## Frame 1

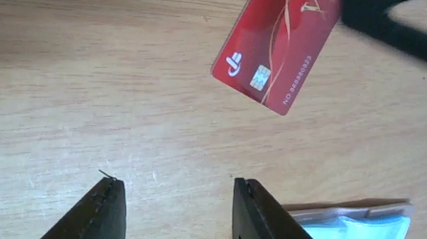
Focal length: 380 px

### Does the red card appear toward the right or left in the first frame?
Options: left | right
right

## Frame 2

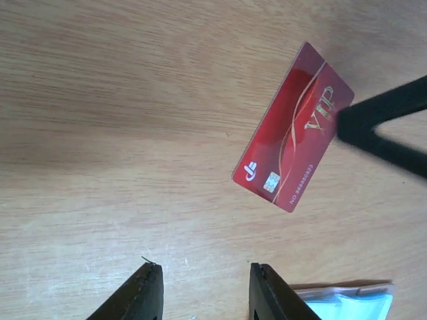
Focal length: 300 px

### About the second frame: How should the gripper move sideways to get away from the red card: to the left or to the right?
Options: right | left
left

